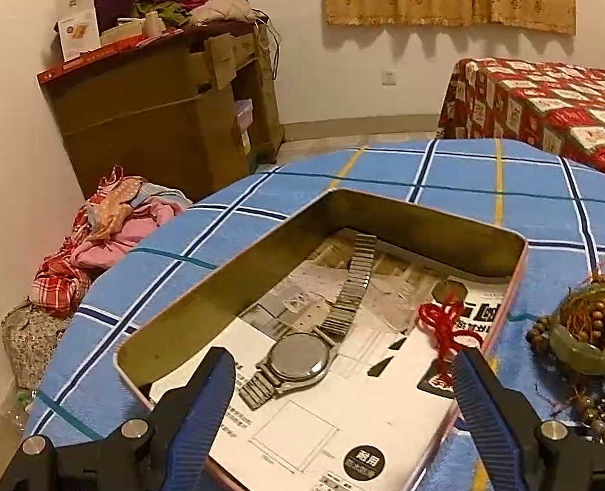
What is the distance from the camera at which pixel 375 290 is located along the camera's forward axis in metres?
0.245

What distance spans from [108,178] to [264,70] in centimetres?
108.8

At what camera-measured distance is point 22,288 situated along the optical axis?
3.052 ft

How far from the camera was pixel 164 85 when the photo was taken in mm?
1016

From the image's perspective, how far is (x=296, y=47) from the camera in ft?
6.408

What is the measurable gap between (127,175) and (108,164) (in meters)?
0.085

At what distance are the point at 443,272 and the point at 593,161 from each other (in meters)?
0.409

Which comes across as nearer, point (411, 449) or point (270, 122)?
point (411, 449)

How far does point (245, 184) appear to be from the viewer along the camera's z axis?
39.0 centimetres

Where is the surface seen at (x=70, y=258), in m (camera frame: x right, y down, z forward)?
(-0.747, 0.036, 1.041)

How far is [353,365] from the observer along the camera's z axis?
0.652 ft

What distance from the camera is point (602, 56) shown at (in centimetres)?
158.5

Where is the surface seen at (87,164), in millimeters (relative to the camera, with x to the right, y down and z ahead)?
(-787, -295, 1188)

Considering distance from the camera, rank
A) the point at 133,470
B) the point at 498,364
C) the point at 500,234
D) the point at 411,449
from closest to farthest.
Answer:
the point at 133,470
the point at 411,449
the point at 498,364
the point at 500,234

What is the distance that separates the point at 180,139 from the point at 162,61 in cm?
25.9

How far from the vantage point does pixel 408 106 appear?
209.7 cm

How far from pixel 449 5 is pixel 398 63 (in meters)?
0.469

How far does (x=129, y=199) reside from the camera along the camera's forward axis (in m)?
1.085

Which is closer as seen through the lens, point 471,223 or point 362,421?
point 362,421

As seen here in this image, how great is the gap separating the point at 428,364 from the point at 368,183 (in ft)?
0.704

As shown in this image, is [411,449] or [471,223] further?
[471,223]

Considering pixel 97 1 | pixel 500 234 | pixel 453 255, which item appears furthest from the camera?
pixel 97 1

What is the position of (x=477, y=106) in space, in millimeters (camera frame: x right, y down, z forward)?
(525, -432, 1010)
